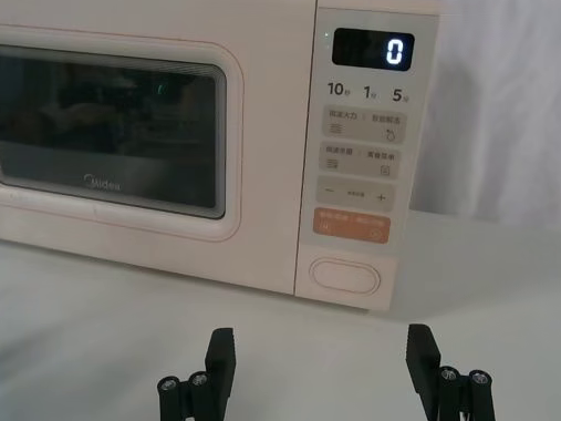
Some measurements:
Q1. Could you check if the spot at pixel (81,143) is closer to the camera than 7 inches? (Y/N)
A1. N

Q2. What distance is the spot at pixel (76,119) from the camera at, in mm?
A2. 365

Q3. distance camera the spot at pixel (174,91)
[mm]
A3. 334

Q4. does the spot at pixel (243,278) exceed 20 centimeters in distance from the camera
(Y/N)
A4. Y

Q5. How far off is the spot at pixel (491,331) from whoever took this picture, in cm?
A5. 36.6

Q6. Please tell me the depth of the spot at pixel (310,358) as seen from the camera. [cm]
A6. 33.0

